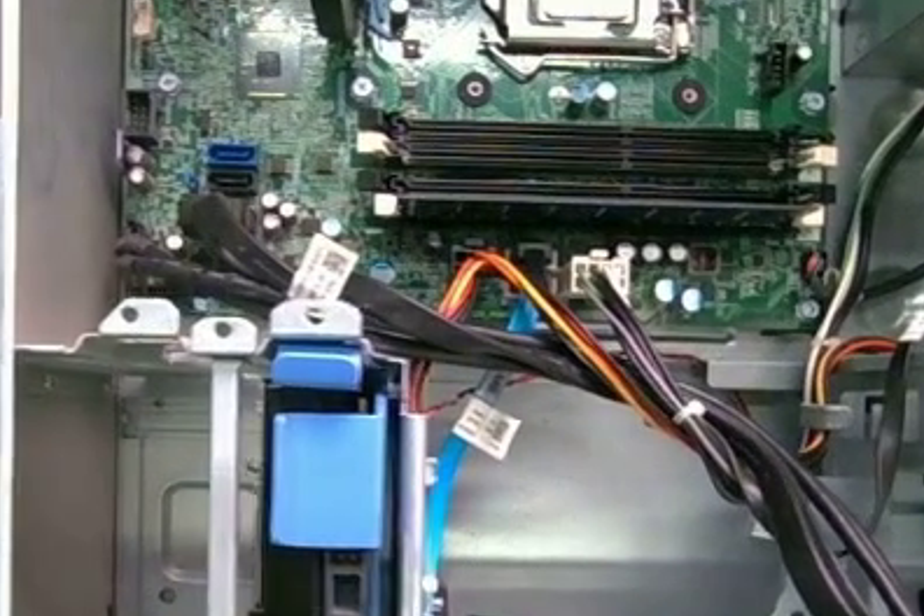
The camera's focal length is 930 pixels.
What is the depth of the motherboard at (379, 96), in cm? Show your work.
True span: about 24.1 cm
Edge pixels: (127, 96), (829, 96)
Span in the image = 829 - 127 = 702 px
Distance from the camera = focal length * true span / span in the image = 930 * 24.1 / 702 = 31.9 cm
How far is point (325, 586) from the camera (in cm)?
18.5
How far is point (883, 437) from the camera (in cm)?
25.8
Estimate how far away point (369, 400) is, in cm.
18.6
